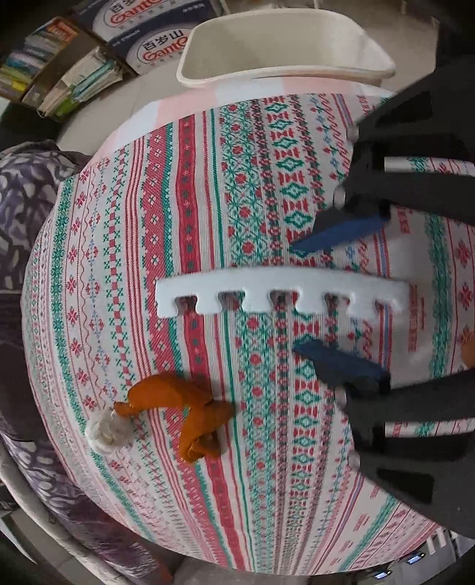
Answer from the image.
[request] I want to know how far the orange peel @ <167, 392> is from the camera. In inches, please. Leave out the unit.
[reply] 5.0
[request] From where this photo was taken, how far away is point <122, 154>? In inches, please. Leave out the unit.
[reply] 6.0
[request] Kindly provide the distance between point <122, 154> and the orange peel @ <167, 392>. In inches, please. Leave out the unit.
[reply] 7.9
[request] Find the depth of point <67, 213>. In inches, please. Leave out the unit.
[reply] 6.6
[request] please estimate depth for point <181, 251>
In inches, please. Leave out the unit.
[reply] 5.5
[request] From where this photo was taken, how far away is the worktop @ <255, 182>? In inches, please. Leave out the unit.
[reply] 4.9
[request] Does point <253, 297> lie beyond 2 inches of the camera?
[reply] Yes
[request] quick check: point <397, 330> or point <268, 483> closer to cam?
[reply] point <397, 330>
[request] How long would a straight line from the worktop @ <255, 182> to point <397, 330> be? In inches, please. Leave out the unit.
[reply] 4.8
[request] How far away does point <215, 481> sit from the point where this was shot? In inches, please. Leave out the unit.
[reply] 5.6
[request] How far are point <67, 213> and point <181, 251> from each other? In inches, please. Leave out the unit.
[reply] 6.1
